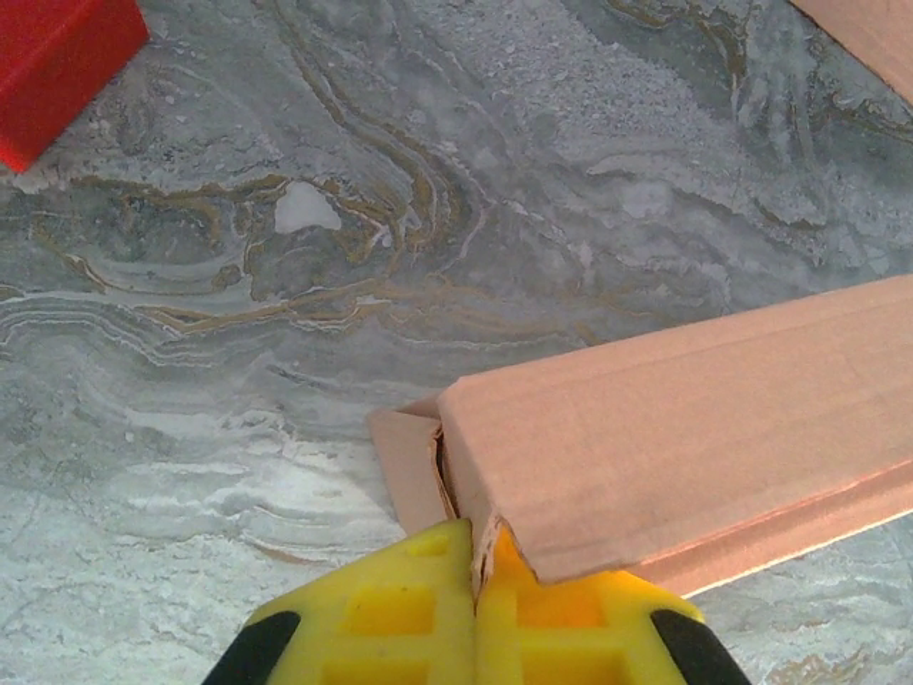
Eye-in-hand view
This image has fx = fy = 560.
Is the box at [695, 455] leftwards compared to the claw? Answer yes or no.
=> no
How should the TCP move vertically in its camera image, up or down, to point straight at the box at [695, 455]?
=> up
Looking at the image, is the red block situated on the gripper's left or right?
=> left
What's the approach distance from the fingertips to the red block (centimeters)? Digits only.
=> 9.9
